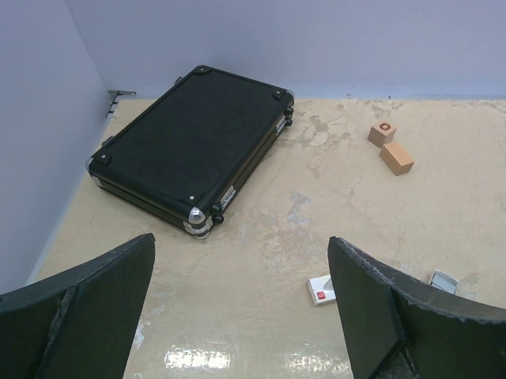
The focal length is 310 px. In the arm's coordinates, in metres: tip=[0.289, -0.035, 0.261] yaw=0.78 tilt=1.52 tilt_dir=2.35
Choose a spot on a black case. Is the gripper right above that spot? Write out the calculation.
Black case: at (182, 159)
Going straight down, the gripper lands at: (256, 352)
Error right in the image: about -0.102 m
Error up in the image: about 0.234 m
Image right, in the arm's axes = (cos(yaw), sin(yaw)) = (cos(0.78), sin(0.78)) = (0.711, 0.703)
Image up, in the arm's axes = (-sin(yaw), cos(yaw)) = (-0.703, 0.711)
Move = error right * image right + error up * image up = -0.102 * (0.711, 0.703) + 0.234 * (-0.703, 0.711) = (-0.237, 0.095) m
Goal = tip + move = (0.289, -0.035) + (-0.237, 0.095) = (0.052, 0.060) m
Distance to move = sqrt((-0.237)^2 + 0.095^2) = 0.255 m
Lined up (within 0.02 m)? 0.255 >= 0.02, so no
